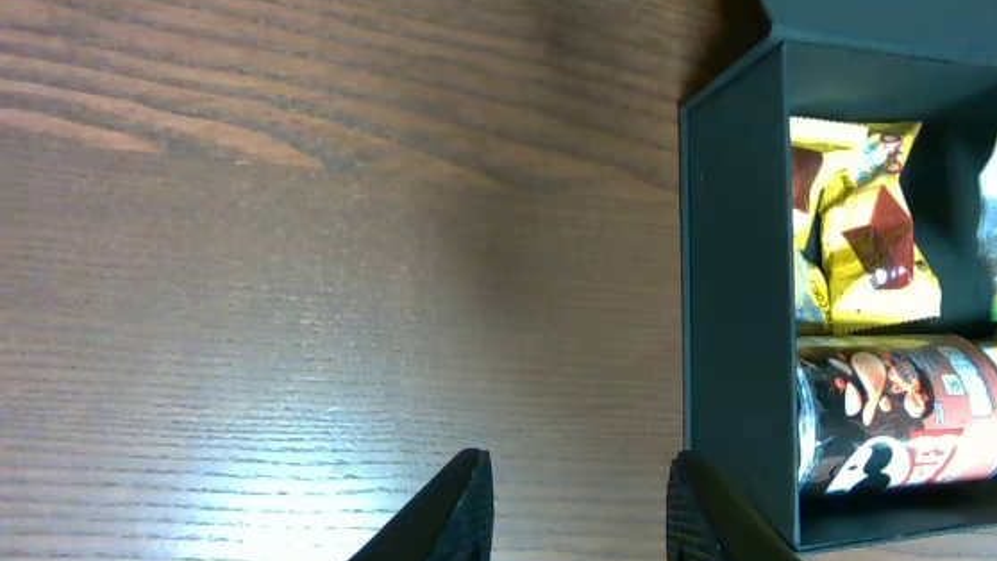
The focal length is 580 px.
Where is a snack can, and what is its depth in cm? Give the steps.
Location: (906, 415)
Endpoints: (905, 336), (908, 484)
Size in the image = √((908 - 905)² + (484 - 336)²) = 148 px
Real size ≈ 6.0 cm
Depth = focal length × real size / size in the image = 580 × 6.0 / 148 = 23.5 cm
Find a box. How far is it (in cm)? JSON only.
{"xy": [922, 38], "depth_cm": 22.3}
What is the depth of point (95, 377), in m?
0.216
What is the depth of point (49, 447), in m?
0.211
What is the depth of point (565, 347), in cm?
26.2
